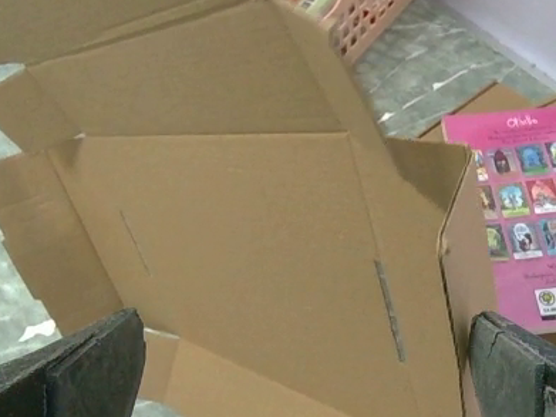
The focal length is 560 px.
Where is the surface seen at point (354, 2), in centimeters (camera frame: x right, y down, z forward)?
(8.6, -22.6, 62.9)

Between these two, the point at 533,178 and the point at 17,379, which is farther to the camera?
the point at 533,178

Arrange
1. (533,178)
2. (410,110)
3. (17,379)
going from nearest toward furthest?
(17,379), (533,178), (410,110)

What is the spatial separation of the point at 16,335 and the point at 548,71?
625 mm

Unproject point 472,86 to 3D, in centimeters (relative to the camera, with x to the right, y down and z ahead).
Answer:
(22.1, -13.8, 62.7)

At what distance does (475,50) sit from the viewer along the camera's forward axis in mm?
660

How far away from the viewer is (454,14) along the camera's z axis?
70.2 cm

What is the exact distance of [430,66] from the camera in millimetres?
656

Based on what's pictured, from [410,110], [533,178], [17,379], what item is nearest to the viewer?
[17,379]

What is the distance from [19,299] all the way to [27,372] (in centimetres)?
51.0

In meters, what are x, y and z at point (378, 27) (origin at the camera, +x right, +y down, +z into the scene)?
(0.125, -0.220, 0.694)

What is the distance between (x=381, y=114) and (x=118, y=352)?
0.534 metres

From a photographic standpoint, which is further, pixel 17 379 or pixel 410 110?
pixel 410 110

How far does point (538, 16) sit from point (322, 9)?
0.791 ft

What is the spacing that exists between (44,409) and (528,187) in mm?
400

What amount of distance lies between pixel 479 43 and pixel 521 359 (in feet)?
2.092

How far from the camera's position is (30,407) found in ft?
0.309

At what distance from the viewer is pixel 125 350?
0.452ft

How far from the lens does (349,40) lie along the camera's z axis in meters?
0.654

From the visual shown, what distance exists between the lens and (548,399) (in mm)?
90

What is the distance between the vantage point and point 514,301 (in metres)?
0.367

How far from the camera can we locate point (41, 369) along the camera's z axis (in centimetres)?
10.3
